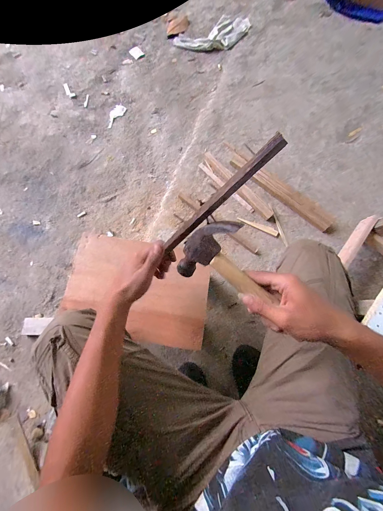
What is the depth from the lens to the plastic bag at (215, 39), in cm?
101.9
